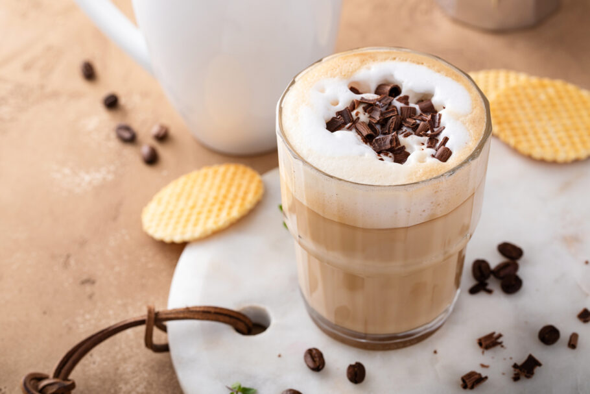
Does the coffee beverage measure less than 4 centimetres from side to side? Answer in JSON.
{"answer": false}
Please estimate the real-world length of the waffle cookie seen at (202, 203), taking its longest visible dimension. [centimeters] Answer in JSON.
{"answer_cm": 6.6}
Report the longest visible dimension of the clear glass cup. [centimeters] Answer in JSON.
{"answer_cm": 12.7}
